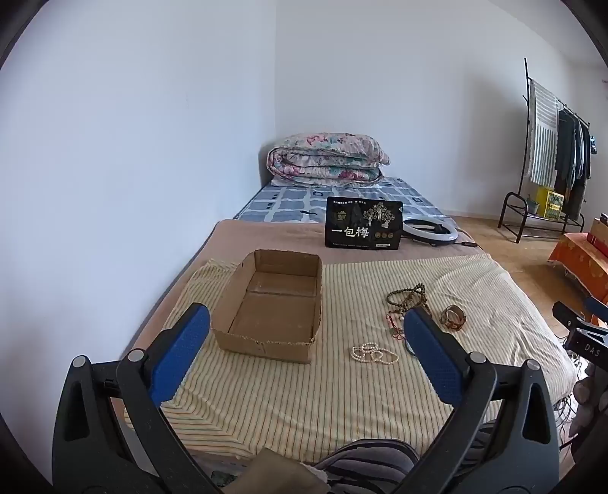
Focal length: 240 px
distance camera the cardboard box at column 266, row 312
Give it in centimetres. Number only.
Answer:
44.7
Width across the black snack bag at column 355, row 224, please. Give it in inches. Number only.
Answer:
5.8
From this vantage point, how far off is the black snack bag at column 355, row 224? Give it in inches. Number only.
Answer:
26.7
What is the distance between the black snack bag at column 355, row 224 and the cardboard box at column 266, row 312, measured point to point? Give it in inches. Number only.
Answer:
14.8
